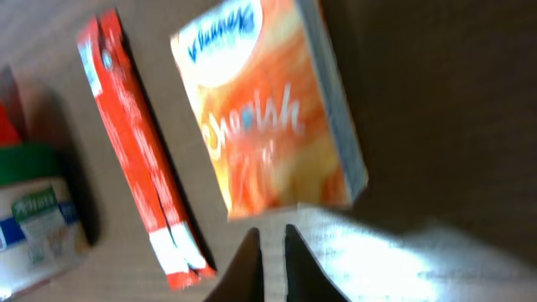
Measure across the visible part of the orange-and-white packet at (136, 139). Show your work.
Real span ≈ 15.6 cm
Edges: (91, 19), (192, 285)
Span in pixels = sqrt((192 - 91)^2 + (285 - 19)^2) = 285 px
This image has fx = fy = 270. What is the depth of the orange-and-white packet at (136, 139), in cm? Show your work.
Distance = focal length * real span / span in pixels = 270 * 15.6 / 285 = 14.8 cm
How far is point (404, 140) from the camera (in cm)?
9.5
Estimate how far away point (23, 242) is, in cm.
15.2
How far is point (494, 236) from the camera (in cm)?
8.8
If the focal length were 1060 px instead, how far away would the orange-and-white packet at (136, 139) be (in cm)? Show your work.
Distance = focal length * real span / span in pixels = 1060 * 15.6 / 285 = 58.0 cm
